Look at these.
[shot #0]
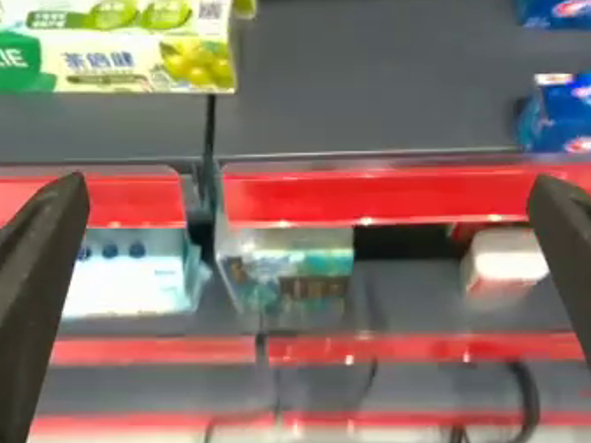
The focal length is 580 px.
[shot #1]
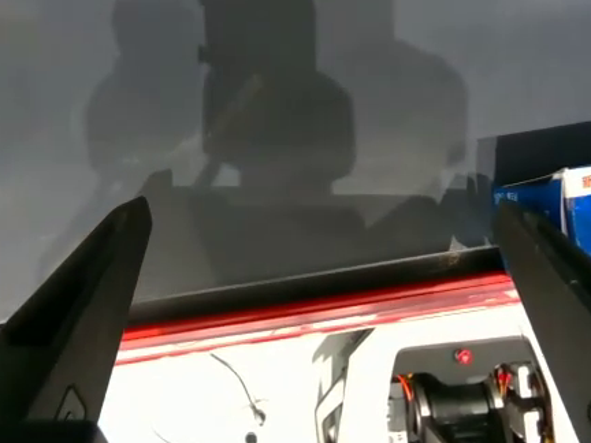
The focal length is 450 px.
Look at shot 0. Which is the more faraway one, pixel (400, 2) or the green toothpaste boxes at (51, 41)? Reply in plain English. Looks like pixel (400, 2).
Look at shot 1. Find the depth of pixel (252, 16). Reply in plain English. Looks like 15.1 centimeters.
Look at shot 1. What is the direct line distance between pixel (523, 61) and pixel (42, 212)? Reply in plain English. About 16.8 centimeters, straight-line.
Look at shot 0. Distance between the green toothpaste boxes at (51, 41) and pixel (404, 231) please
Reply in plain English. About 54.0 centimeters, straight-line.
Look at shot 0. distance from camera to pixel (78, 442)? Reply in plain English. It's roughly 114.4 centimeters from the lens.
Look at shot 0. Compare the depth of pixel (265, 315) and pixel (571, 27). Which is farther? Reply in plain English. I'd go with pixel (265, 315).
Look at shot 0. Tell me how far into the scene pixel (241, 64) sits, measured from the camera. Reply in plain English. Estimated at 37.5 centimeters.
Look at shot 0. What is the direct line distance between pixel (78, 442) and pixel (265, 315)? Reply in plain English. The distance is about 67.7 centimeters.
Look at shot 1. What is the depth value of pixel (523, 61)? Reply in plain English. 14.8 centimeters from the camera.
